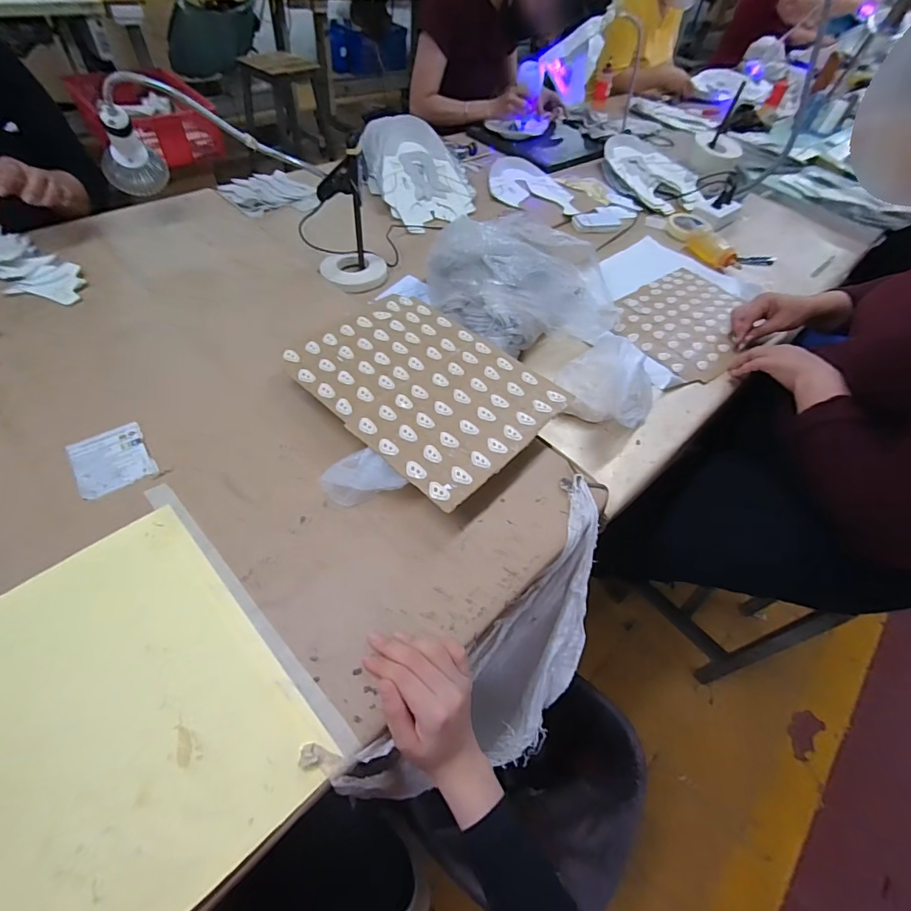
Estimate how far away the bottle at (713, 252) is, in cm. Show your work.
Edges: (687, 235), (733, 265)
Physical size ≈ 12.0 cm
Size in the image = √((733 − 687)² + (265 − 235)²) = 55 px
Focal length ≈ 460 px
Depth = focal length × physical size / size in the image = 460 × 12.0 / 55 = 100.4 cm
